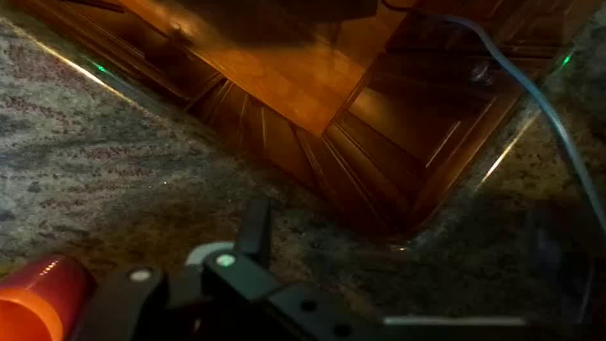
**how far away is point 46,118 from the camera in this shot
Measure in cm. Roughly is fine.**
42 cm

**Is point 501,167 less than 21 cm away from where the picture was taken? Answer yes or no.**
No

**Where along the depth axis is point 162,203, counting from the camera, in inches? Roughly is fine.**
18 in

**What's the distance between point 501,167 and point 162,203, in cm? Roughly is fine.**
33 cm

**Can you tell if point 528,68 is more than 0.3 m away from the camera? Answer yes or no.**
Yes

